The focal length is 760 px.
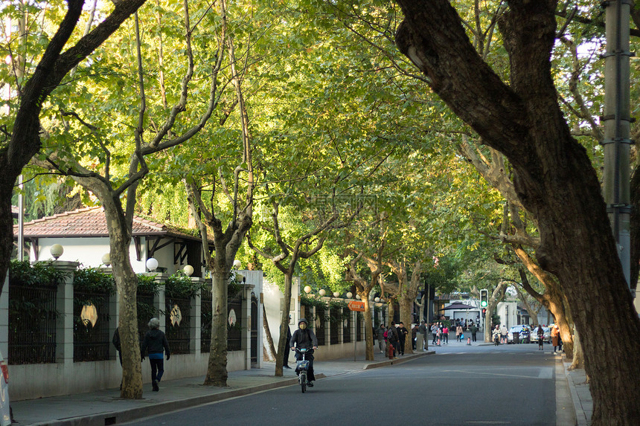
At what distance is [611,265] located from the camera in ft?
23.1

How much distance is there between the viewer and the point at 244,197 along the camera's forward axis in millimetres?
23844

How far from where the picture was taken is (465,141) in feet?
66.1

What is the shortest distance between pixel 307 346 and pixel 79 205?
23953mm

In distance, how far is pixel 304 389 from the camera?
60.4 ft

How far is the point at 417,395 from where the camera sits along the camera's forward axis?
17.5 meters

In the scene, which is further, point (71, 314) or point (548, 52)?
point (71, 314)

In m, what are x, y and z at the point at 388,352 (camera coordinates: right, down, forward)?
(3.35, 6.89, 37.50)

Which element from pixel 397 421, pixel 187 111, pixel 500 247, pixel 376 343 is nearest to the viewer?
pixel 397 421

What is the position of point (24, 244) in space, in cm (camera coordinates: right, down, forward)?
(-1185, 125, 3048)

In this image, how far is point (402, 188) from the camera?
2202 centimetres

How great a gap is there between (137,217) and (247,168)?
1095cm

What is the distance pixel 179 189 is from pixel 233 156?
8505 millimetres

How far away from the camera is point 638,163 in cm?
1085

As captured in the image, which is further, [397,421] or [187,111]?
[187,111]

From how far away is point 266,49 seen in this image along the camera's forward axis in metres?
18.3

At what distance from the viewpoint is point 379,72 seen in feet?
55.2

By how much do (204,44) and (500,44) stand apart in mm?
6543

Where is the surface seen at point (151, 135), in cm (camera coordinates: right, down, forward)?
(-485, -223, 2191)

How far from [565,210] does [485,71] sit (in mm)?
1490

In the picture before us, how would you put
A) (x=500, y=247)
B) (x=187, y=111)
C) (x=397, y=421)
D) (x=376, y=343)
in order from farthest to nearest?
(x=376, y=343) → (x=500, y=247) → (x=187, y=111) → (x=397, y=421)

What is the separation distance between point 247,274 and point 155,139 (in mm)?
14466

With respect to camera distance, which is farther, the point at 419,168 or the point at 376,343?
the point at 376,343
